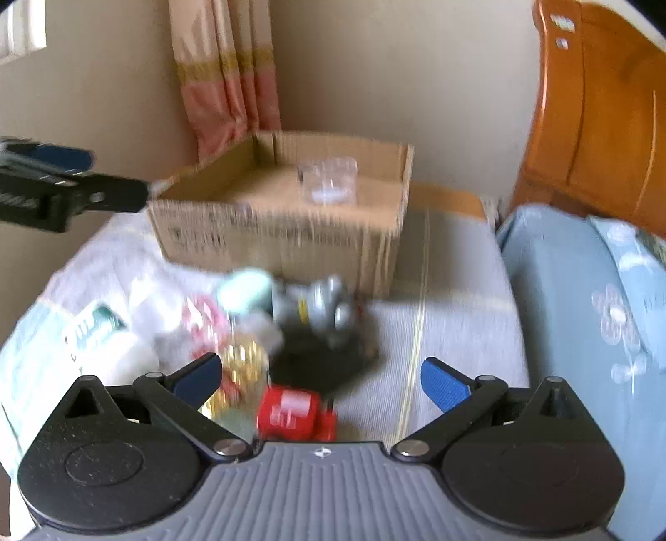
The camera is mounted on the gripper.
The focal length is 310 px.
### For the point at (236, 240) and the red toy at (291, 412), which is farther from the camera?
point at (236, 240)

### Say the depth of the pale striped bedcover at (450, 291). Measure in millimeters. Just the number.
289

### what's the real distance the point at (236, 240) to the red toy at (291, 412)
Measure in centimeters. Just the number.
16.4

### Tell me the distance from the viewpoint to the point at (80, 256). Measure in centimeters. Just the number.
34.4

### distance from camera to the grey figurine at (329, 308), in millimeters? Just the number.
227

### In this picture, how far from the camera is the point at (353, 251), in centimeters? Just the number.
24.8

